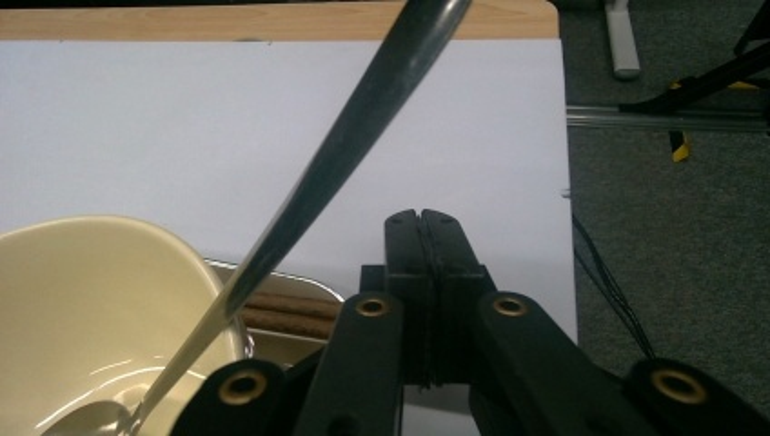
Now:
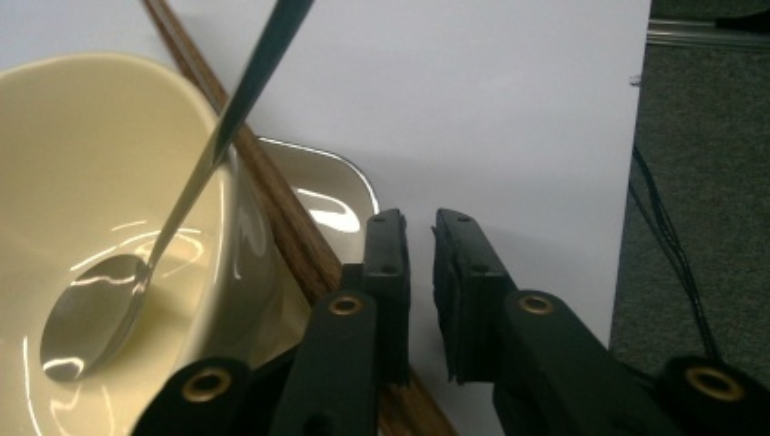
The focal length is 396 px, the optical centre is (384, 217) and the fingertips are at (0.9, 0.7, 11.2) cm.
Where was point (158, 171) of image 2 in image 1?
[145, 313]
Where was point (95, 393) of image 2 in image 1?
out of view
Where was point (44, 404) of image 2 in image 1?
out of view
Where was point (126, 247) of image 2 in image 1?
[103, 392]
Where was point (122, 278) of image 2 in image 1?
[102, 426]
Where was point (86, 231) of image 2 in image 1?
[62, 378]
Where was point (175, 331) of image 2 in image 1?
out of view
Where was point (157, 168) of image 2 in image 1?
[144, 309]
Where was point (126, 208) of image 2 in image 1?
[108, 349]
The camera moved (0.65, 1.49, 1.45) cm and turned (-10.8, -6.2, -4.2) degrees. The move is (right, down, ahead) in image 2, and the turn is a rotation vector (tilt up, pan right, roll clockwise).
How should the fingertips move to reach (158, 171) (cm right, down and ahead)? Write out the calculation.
In image 1: (145, 313)
Lens distortion: small
Without the rotation = (145, 313) rotated by (10.8, 6.2, 4.2) degrees = (201, 219)
Parallax in y = 219 - 171 = 48 px
Pixels from centre = 219 - 217 = 2 px
Depth = (focal length · move down - pixels from centre · move ahead) / parallax = (396 · 1.49 - 2 · 1.45) / 48 = (590.04 - 2.9) / 48 = 587.14 / 48 = 12.2 cm
Right of the camera = (x - centre x) · depth / focal length = (158 - 384) · 12.2 / 396 = -7.0 cm
Down from the camera = (y - centre y) · depth / focal length = (171 - 217) · 12.2 / 396 = -1.4 cm
From the fingertips = (right, down, depth) - fingertips = (-7.0, -1.4, 12.2) - (0.9, 0.7, 11.2) = (-7.9, -2.1, 1.0) cm
Would the fingertips close on that exact spot? no
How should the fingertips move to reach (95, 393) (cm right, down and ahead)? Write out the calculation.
In image 1: out of view, so can't triangulate
Depth ≈ 11.9 cm
Right of the camera = (x - centre x) · depth / focal length = (95 - 384) · 11.9 / 396 = -8.7 cm
Down from the camera = (y - centre y) · depth / focal length = (393 - 217) · 11.9 / 396 = 5.3 cm
From the fingertips = (right, down, depth) - fingertips = (-8.7, 5.3, 11.9) - (0.9, 0.7, 11.2) = (-9.6, 4.6, 0.7) cm
Would the fingertips close on that exact spot? no
